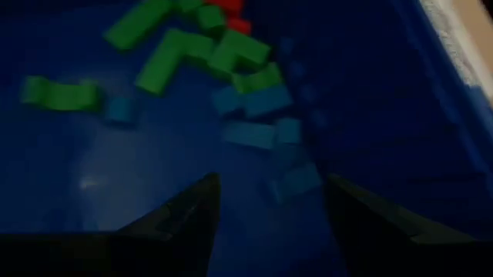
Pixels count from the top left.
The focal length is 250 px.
Q: If pixels are streamed from the bottom row upward, does the small blue block at [247, 134] arrive after the long green brick at [155, 76]?
A: No.
Q: If you scanned the image starting at its left edge, which would you reach last, the small blue block at [247, 134] or the long green brick at [155, 76]?
A: The small blue block.
Q: If this image were mirrored top-to-bottom, would the small blue block at [247, 134] then be to the left or right of the long green brick at [155, 76]?
A: Right.
